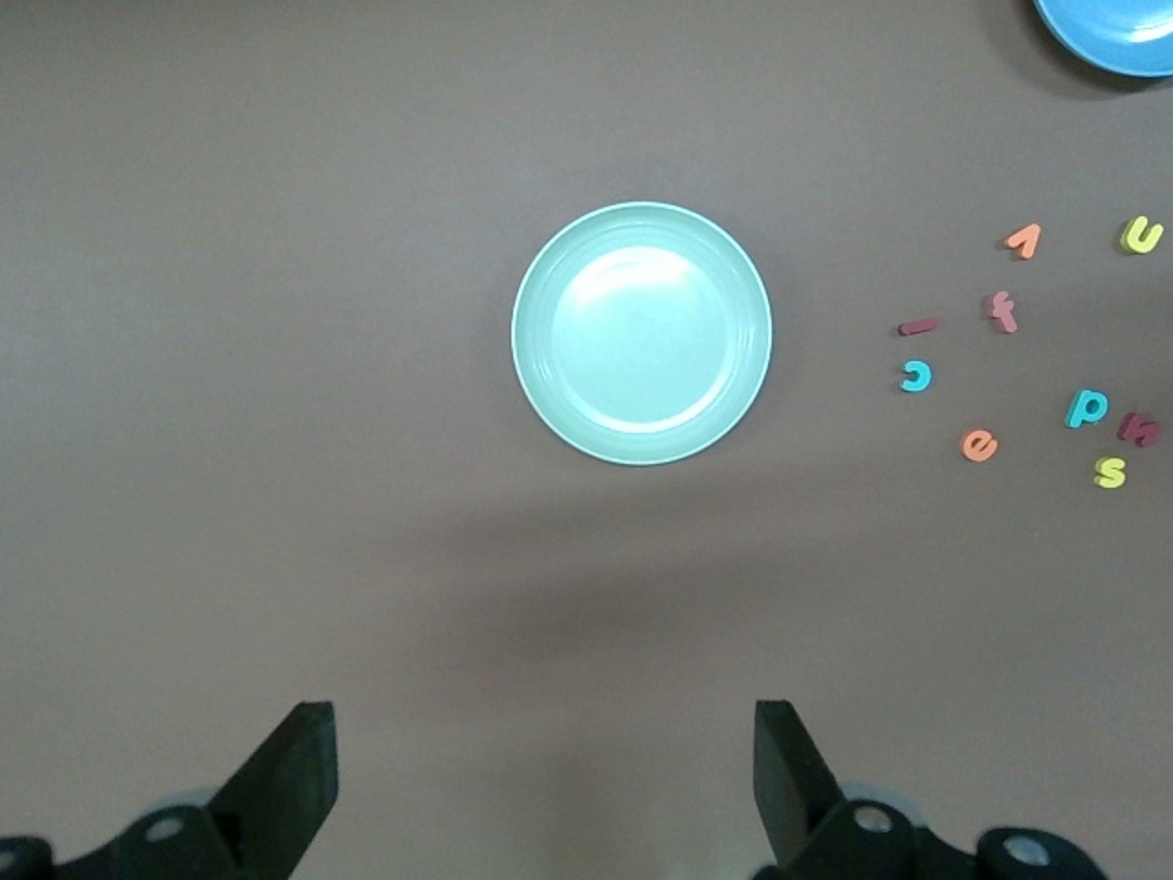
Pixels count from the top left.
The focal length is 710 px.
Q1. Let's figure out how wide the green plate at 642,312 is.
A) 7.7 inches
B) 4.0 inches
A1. A

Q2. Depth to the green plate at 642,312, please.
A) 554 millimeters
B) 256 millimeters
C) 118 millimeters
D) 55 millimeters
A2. A

